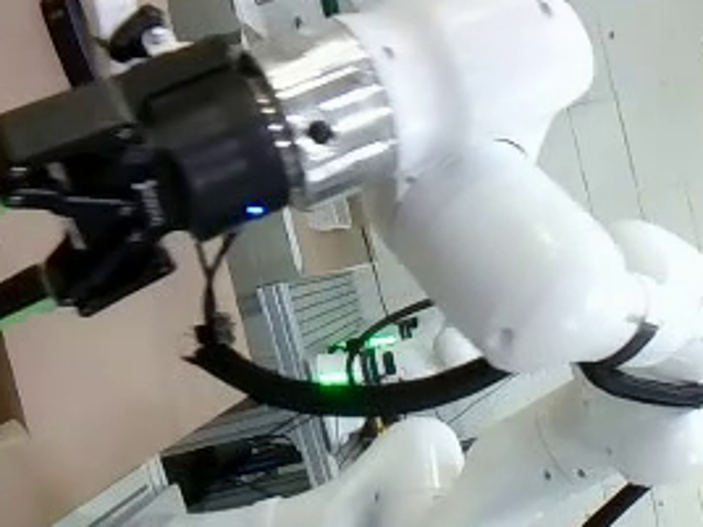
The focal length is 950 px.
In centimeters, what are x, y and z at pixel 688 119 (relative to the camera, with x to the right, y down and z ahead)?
(119.0, -53.8, 323.6)

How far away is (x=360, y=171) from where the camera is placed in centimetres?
47.1

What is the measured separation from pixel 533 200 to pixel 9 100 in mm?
479

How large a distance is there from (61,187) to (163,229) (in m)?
0.07

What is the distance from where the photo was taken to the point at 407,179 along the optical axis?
49.9 cm

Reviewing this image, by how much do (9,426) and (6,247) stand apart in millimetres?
233

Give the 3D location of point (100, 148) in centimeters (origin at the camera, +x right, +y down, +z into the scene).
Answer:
(-10.9, -5.2, 40.4)

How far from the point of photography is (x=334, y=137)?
1.492 ft

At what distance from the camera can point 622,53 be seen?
3.26 meters

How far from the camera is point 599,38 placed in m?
3.27

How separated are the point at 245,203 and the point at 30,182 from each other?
4.16 inches

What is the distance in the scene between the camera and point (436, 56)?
468mm

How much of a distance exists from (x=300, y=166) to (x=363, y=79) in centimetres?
5.2

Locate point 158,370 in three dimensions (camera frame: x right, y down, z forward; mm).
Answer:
(-195, 105, 941)

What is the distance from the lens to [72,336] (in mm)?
776

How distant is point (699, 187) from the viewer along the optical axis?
3246mm

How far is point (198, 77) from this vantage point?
0.45 metres

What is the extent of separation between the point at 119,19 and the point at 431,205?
0.20 m
